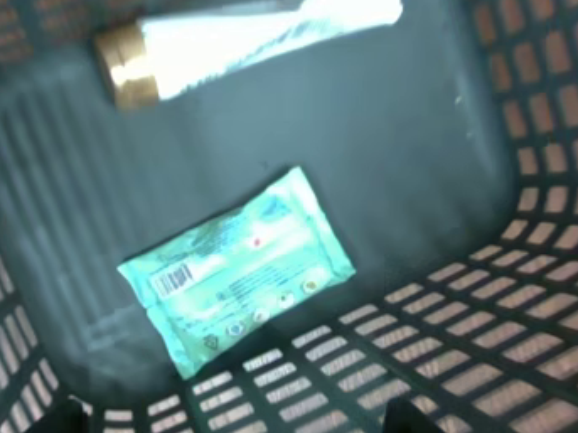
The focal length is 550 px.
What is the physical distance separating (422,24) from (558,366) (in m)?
0.261

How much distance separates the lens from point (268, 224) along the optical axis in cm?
36.8

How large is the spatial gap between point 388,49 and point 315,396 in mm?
251

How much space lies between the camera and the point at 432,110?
423mm

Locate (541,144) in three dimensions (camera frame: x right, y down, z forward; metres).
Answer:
(0.174, -0.050, 0.404)

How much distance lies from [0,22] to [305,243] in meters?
0.224

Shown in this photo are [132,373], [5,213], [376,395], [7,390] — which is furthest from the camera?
[132,373]

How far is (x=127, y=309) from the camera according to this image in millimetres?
352

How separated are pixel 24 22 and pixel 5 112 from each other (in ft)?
0.239

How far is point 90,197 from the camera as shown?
13.53 inches

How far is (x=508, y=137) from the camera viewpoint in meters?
0.426

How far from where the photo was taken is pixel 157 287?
35.1 cm

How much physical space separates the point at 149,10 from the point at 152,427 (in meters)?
0.252

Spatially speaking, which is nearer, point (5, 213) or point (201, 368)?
point (5, 213)

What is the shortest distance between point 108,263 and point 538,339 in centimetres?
25.2

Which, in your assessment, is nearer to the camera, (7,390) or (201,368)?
(7,390)

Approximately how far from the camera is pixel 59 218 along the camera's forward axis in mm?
337

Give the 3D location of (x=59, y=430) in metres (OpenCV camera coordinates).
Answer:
(-0.035, 0.033, 0.080)

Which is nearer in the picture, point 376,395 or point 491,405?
point 491,405

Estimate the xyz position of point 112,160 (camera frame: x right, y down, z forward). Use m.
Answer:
(-0.116, -0.036, 0.348)

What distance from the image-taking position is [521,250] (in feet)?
1.285

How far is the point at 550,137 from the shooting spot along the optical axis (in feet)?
1.299

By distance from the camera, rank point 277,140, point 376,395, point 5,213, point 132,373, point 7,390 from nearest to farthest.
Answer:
1. point 7,390
2. point 376,395
3. point 5,213
4. point 132,373
5. point 277,140
